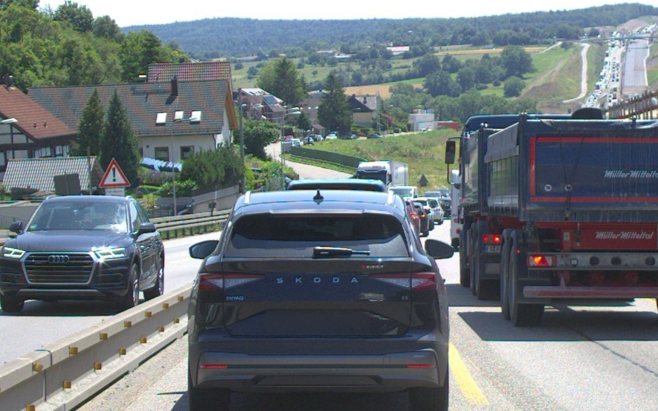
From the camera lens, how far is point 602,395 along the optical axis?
14.8m

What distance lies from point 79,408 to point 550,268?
918 centimetres

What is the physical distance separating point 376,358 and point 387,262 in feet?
2.04

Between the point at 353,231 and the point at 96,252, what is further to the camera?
the point at 96,252

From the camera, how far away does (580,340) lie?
20.4 meters

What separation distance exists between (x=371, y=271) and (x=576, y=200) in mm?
9070

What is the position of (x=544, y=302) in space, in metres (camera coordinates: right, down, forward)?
(2.53, 1.14, 21.93)

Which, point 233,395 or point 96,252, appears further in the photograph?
point 96,252

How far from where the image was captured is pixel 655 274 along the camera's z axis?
875 inches

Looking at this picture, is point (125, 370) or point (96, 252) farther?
point (96, 252)

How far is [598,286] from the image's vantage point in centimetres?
2246

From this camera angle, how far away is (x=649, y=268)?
2144 centimetres

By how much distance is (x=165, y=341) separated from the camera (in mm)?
18356

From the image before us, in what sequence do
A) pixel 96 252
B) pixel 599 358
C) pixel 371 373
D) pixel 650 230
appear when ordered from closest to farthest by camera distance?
pixel 371 373, pixel 599 358, pixel 650 230, pixel 96 252

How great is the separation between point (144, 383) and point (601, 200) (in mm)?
6987

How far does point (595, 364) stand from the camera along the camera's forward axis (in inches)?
685

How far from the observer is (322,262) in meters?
12.1

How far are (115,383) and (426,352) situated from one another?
3.74 m

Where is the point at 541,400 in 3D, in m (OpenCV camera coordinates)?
(1.63, 1.48, 14.30)

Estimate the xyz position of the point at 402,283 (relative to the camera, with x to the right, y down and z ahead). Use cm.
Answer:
(48, 50, 1215)

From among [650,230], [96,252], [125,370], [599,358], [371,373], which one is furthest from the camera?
[96,252]

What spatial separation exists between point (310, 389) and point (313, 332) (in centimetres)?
37

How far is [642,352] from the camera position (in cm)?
1860
